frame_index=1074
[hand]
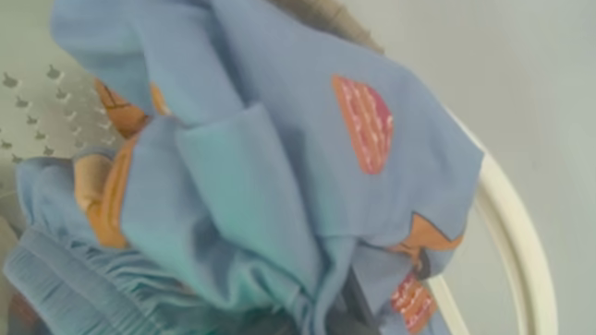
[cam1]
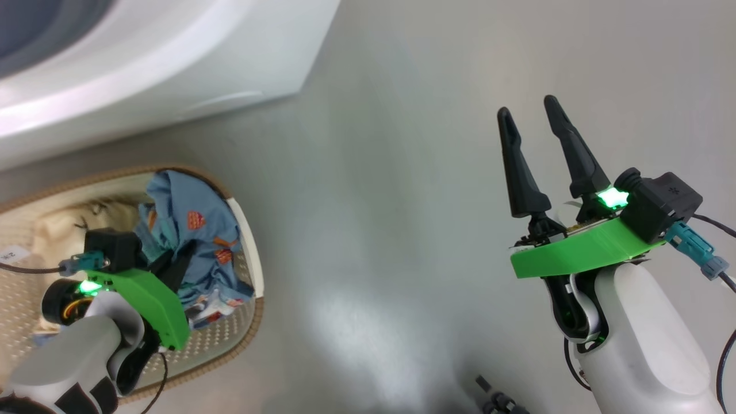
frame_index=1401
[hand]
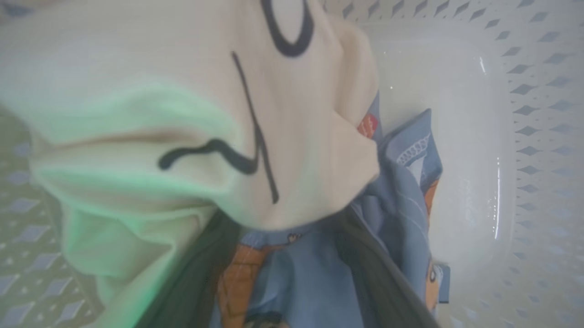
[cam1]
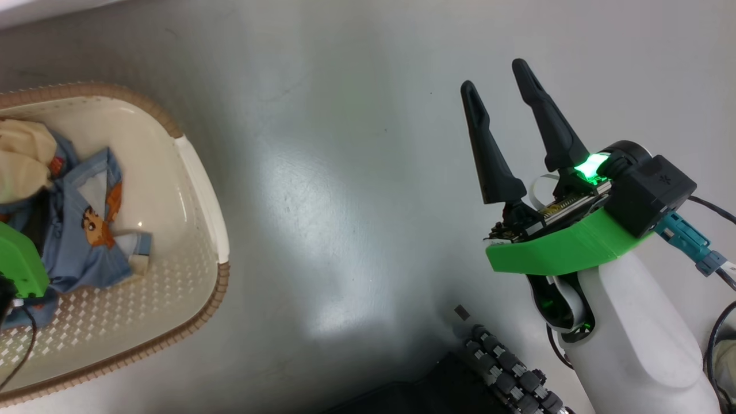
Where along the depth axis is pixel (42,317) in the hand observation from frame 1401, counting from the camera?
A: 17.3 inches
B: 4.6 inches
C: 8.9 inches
B: 4.6 inches
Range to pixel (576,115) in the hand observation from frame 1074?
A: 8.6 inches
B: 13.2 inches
B: 13.2 inches
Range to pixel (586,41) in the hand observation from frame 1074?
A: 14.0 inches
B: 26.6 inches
A: 14.0 inches
